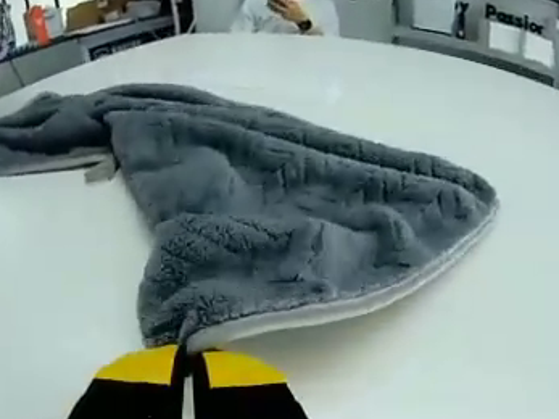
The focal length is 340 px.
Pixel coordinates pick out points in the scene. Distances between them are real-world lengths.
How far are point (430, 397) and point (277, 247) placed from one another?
115 millimetres

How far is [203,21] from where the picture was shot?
7.995ft

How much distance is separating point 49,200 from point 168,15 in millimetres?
2658

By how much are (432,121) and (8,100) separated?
2.774 feet

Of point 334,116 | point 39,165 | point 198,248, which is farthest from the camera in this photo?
point 334,116

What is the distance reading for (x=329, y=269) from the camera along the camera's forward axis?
15.9cm

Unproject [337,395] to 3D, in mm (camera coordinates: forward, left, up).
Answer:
(148, -33, -90)

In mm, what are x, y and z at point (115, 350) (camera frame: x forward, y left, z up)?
(158, 84, -79)

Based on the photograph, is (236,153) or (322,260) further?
(236,153)

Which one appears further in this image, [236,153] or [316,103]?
[316,103]

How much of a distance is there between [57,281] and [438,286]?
0.827 ft

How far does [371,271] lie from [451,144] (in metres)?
0.276

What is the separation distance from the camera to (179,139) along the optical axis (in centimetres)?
25.3

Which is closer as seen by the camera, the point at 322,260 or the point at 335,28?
the point at 322,260

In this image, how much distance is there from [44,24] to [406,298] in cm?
259.0

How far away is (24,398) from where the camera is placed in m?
0.121

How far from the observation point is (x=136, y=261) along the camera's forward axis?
0.212m

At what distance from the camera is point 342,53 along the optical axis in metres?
0.748

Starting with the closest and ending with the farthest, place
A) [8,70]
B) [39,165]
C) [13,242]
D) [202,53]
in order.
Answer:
[13,242], [39,165], [202,53], [8,70]

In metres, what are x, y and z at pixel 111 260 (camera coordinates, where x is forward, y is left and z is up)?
(0.212, 0.113, -0.037)

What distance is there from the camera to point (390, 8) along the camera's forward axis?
212.0 centimetres

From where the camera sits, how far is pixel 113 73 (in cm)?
66.5

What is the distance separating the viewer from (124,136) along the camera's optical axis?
266 millimetres
